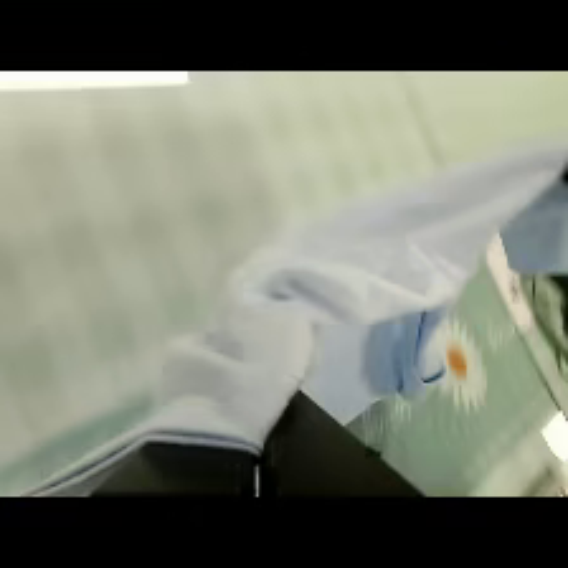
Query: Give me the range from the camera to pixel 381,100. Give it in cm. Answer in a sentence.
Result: Along the camera's viewing axis, pixel 381,100 is 94.6 cm out.
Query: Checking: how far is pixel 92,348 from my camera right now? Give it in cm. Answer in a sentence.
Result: Looking through the camera, pixel 92,348 is about 54.8 cm away.
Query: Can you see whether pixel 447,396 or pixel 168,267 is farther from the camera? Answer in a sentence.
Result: Of the pair pixel 447,396 and pixel 168,267, the one farther out is pixel 447,396.
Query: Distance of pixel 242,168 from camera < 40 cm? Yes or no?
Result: No.
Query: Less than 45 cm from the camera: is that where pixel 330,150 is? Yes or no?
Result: No.
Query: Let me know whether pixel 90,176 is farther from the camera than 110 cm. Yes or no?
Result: No.
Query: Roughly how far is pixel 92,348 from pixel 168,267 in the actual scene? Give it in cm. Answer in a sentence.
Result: Between pixel 92,348 and pixel 168,267, the distance is 12.0 cm.
